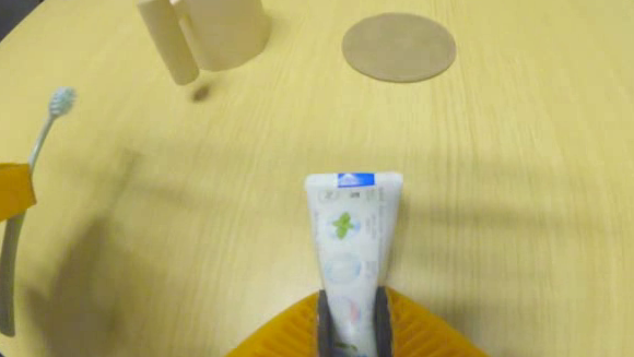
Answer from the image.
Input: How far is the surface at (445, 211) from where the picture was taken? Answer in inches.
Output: I'd say 6.9 in.
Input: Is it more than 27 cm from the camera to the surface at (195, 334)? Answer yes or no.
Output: No
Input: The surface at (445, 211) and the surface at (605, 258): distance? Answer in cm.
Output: I'd say 10.2 cm.
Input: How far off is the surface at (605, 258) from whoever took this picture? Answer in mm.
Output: The surface at (605, 258) sits about 143 mm away.
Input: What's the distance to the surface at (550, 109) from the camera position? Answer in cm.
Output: Approximately 19.9 cm.
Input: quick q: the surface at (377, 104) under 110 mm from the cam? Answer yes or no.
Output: No
